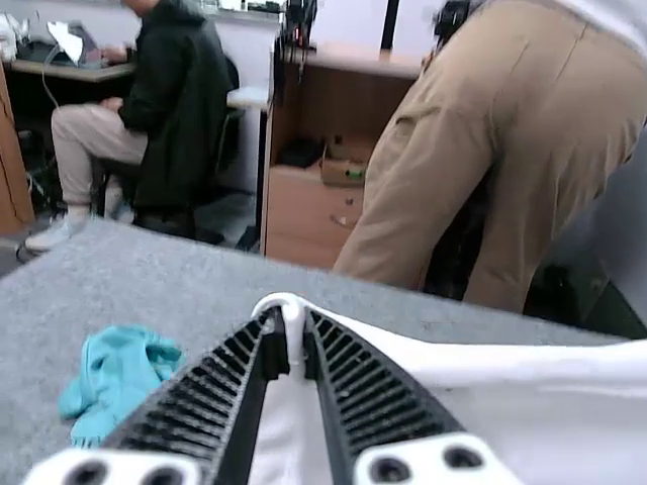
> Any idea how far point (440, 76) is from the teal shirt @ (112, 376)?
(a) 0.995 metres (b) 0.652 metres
b
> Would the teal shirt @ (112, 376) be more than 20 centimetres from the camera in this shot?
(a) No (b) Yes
b
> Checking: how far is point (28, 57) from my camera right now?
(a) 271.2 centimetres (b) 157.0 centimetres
b
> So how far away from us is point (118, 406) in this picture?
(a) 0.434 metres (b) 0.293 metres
a
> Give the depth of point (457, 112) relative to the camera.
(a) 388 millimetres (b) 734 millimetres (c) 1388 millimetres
b
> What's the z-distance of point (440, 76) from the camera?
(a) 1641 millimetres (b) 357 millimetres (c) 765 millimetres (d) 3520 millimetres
c
